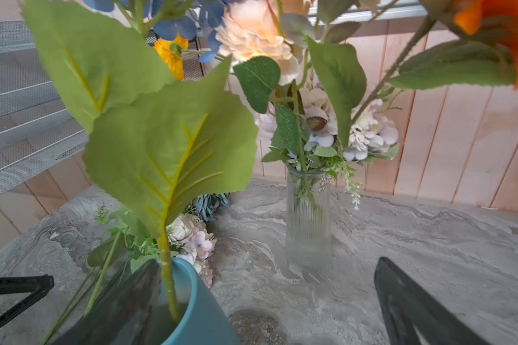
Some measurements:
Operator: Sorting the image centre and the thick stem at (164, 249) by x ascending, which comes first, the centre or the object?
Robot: the object
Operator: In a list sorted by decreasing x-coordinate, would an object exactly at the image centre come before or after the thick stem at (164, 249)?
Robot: before
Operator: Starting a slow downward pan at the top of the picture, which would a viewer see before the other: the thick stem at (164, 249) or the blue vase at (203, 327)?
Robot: the thick stem
